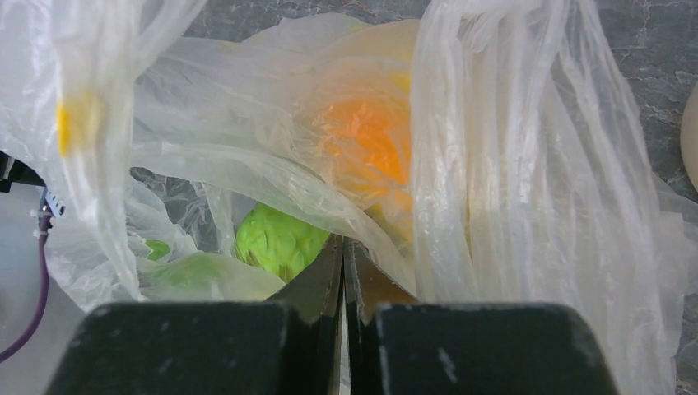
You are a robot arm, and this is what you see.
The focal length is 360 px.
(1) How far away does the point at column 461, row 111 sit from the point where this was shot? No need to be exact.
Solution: 15 cm
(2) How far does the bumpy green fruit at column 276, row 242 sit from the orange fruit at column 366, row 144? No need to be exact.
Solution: 7 cm
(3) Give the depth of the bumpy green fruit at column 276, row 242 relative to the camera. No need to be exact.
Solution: 19 cm
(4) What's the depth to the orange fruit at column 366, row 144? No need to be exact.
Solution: 16 cm
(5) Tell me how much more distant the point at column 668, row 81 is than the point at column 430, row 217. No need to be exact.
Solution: 4 cm
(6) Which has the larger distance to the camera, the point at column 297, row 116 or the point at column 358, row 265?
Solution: the point at column 297, row 116
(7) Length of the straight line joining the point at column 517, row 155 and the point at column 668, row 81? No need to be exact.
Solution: 11 cm
